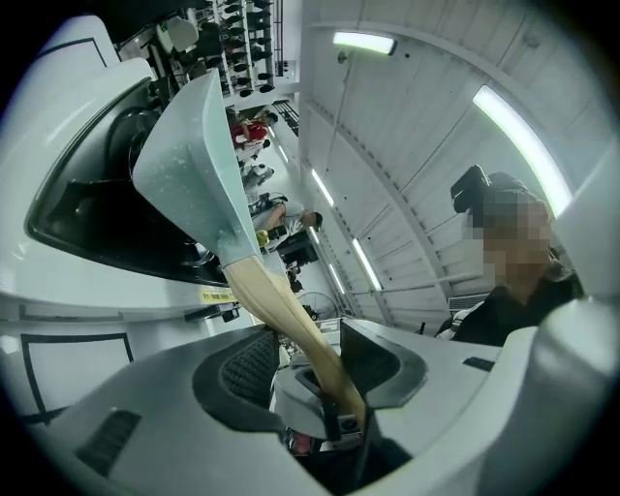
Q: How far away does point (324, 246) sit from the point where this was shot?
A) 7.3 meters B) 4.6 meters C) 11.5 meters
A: B
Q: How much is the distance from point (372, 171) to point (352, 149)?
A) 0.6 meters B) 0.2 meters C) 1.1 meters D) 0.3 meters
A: A
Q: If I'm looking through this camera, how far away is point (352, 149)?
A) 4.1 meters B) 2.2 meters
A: B
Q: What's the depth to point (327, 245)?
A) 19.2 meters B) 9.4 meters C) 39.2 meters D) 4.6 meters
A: D
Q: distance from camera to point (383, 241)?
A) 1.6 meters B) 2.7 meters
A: B
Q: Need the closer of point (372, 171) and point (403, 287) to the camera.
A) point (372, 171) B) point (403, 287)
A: A
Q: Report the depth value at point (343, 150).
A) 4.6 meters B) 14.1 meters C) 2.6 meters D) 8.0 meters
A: C
